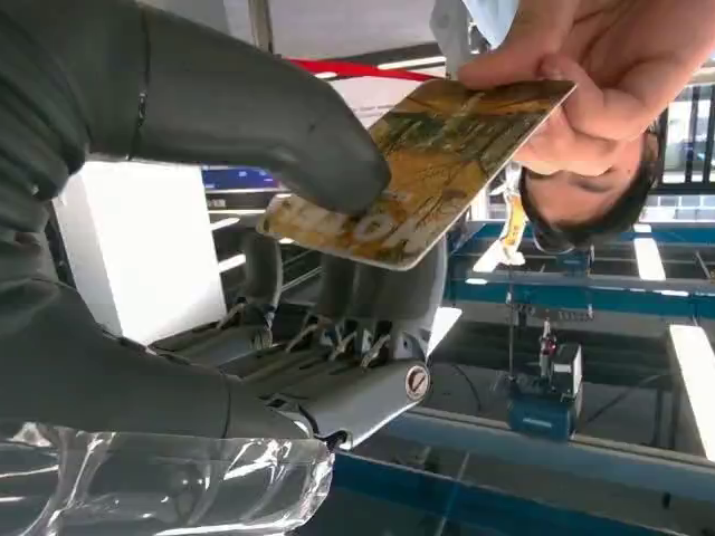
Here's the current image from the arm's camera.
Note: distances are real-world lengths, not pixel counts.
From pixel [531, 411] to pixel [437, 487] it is 0.582 meters.
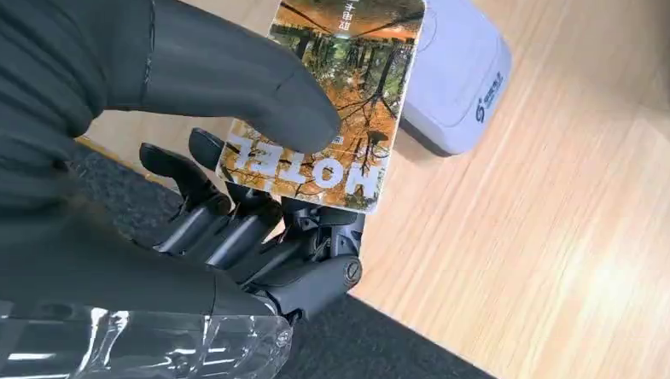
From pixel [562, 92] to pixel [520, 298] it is 0.146 meters.
